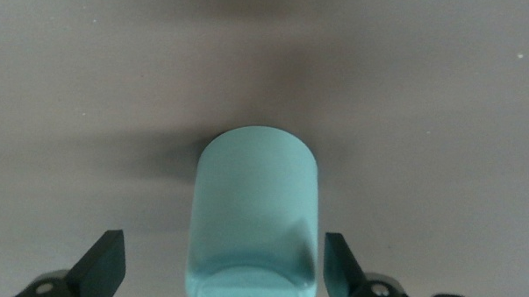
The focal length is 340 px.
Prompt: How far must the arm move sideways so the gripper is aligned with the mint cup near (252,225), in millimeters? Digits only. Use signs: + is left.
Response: -11

